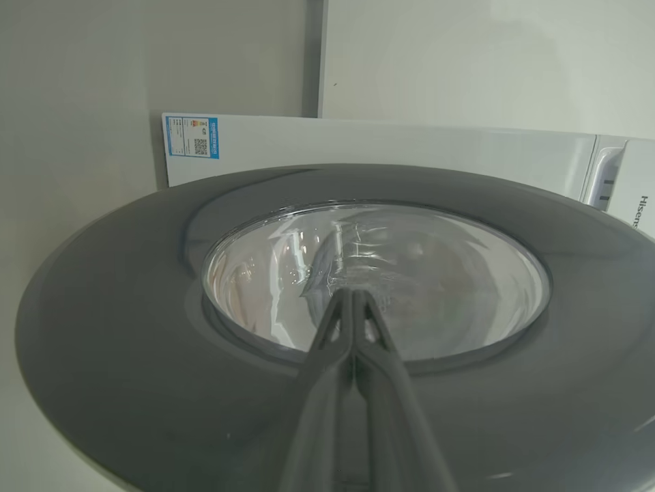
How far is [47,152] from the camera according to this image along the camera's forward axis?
17.85 inches

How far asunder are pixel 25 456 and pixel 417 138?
730 mm

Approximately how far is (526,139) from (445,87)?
0.48 metres

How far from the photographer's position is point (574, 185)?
0.40 m

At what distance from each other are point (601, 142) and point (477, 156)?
143 mm

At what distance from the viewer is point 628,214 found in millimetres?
387

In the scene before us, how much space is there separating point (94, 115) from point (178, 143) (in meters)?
0.12

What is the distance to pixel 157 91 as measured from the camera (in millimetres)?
595

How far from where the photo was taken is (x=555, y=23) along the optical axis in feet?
2.33

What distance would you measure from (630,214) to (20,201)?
76.9 centimetres

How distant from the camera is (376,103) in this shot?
86.3 cm

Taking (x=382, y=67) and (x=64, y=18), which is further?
(x=382, y=67)

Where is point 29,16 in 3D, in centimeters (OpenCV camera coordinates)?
(-35.3, -27.2, 40.2)

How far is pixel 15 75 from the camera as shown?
0.40 m

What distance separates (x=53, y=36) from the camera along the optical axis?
0.43 metres

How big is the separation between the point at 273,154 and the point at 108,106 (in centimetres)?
26.8

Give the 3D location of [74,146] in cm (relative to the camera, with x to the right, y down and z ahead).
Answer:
(-35.8, -14.0, 48.7)

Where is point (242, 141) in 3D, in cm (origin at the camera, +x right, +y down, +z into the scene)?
(-12.9, -16.0, 52.7)

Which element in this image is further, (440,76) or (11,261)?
(440,76)

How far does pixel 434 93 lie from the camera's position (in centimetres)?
81.5

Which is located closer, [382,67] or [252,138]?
[252,138]
